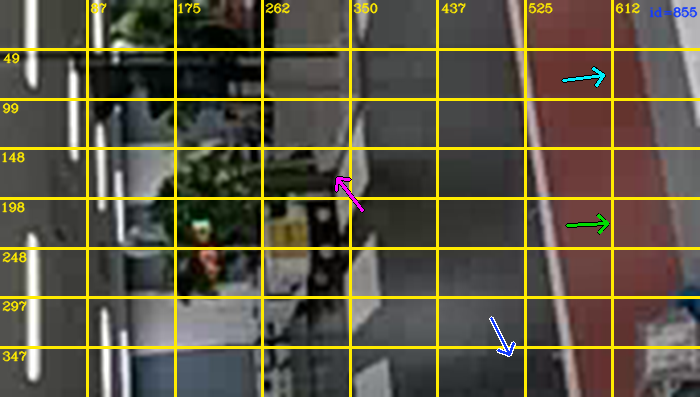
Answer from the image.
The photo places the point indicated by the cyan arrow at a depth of 2.59 meters.
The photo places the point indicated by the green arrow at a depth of 2.61 meters.
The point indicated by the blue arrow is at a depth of 3.58 meters.
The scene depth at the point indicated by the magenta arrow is 7.91 meters.
